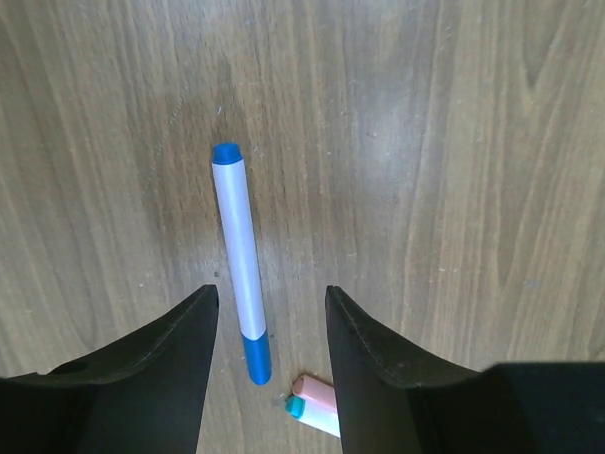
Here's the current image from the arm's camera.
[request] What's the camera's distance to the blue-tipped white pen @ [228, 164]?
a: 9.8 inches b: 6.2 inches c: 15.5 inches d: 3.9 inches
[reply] b
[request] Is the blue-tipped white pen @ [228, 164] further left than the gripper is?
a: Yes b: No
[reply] a
